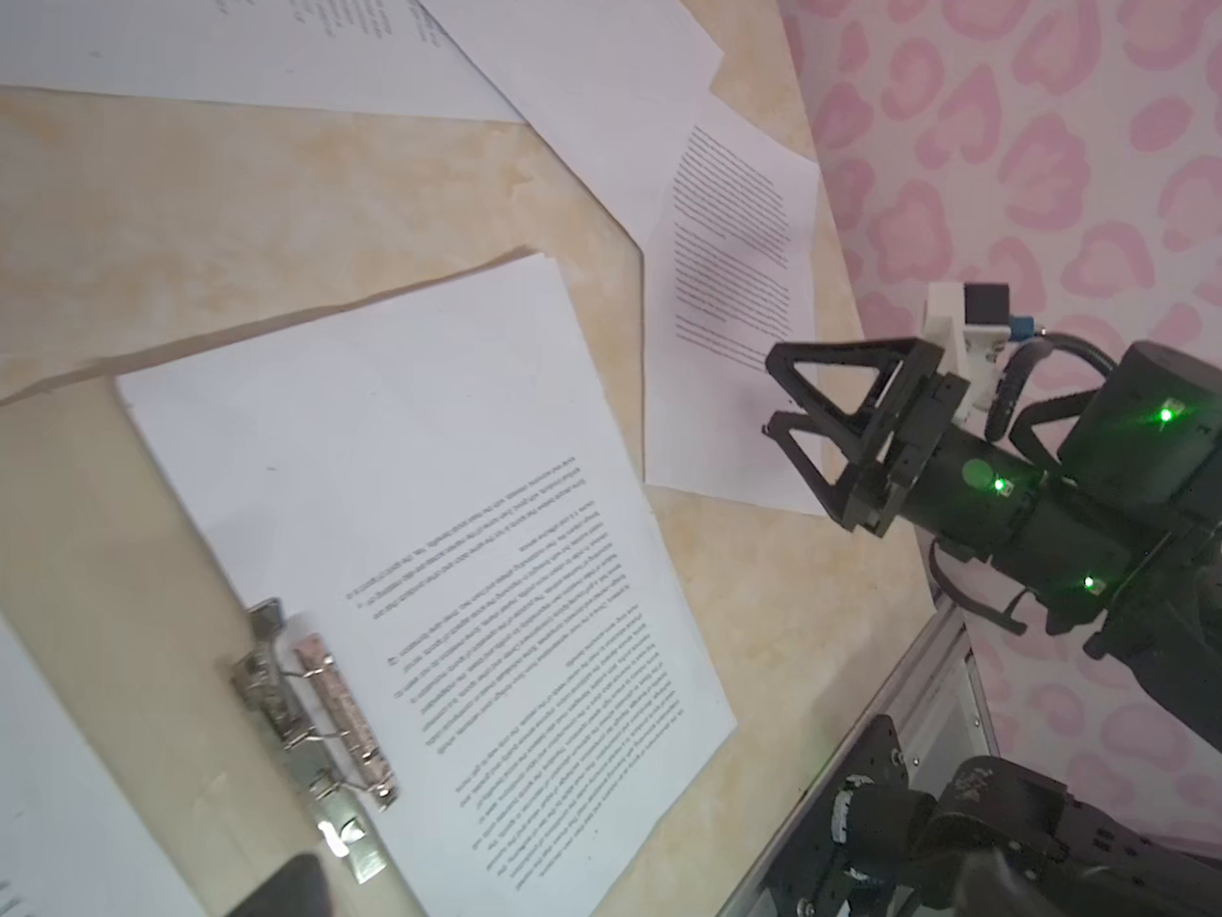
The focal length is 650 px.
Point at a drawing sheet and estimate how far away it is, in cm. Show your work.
Position in the image: (728, 282)
Edges: (730, 108), (733, 499)
Apparent size = √((733 - 730)² + (499 - 108)²) = 391 px
True size ≈ 29.7 cm
Distance from the camera = focal length · true size / apparent size = 650 · 29.7 / 391 = 49.4 cm
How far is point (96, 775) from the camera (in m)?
0.215
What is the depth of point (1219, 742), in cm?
29.6
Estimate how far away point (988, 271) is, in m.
0.607
